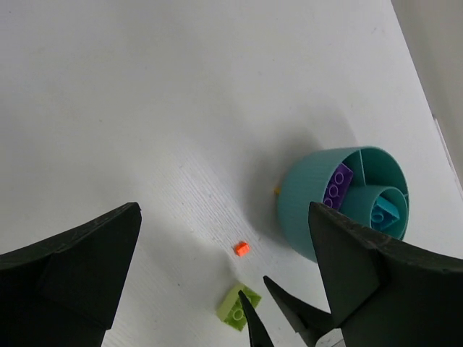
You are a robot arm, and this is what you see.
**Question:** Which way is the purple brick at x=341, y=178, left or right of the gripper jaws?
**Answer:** Right.

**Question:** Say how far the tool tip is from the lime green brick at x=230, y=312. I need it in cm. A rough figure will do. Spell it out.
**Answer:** Twenty-three centimetres.

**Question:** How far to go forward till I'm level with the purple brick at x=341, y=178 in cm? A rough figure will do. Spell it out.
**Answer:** Eleven centimetres.

